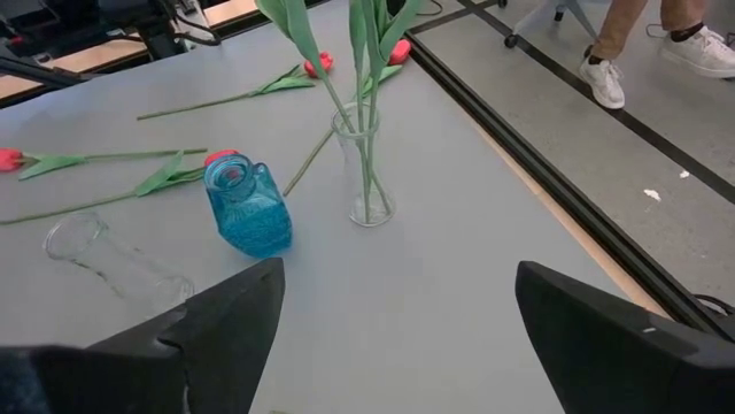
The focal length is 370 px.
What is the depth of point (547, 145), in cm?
154.8
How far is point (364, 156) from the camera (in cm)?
36.4
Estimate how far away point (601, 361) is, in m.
0.07
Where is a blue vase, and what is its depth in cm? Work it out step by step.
Pixel: (248, 207)
Opposite edges: (216, 218), (279, 193)
Span in the image = √((279 - 216)² + (218 - 193)²) = 68 px
Real span ≈ 6.3 cm
Distance from the camera = focal length × real span / span in the image = 370 × 6.3 / 68 = 34.3 cm
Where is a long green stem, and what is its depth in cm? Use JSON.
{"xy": [113, 199], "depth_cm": 50.2}
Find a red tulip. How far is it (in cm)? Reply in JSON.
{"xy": [12, 155], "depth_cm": 54.5}
